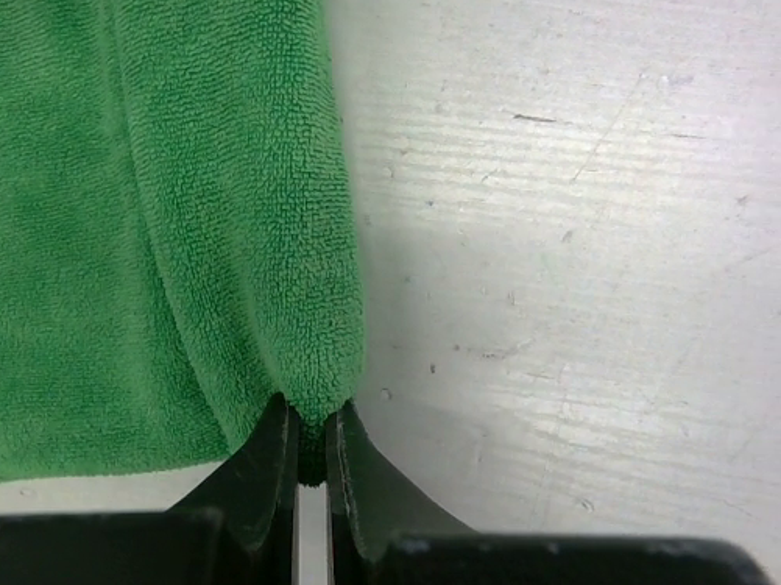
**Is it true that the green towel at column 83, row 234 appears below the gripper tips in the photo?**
no

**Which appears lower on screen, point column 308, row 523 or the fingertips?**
point column 308, row 523

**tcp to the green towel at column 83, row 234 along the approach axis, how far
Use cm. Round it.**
4

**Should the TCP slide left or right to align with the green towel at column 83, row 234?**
left

